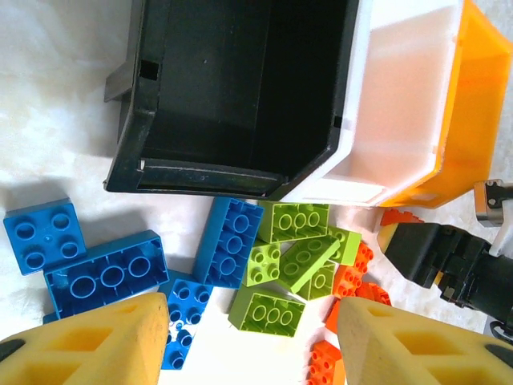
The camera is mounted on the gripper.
Q1. Looking at this photo, what's the depth of the lime green brick at (x=259, y=310) (m)?
A1. 0.259 m

Q2. tool tip to the blue lego at (x=232, y=224), distance please
Use m.
A2. 0.132 m

Q3. Is the glossy blue studded brick at (x=43, y=232) within a radius of 0.055 m around the gripper fingertips?
A3. No

Q4. how do i move the hand so it points straight at the lime green brick at (x=259, y=310), left/right and up/down
Use m.
A4. 0.005 m right, 0.127 m down

Q5. How far across, left or right, is the black rectangular open-top plastic bin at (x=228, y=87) from the jaws (m)?
A5. 0.018 m left

Q6. If the hand keeps moving straight where it points, how far until the fingertips are level with the black rectangular open-top plastic bin (m)?
A6. 0.169 m

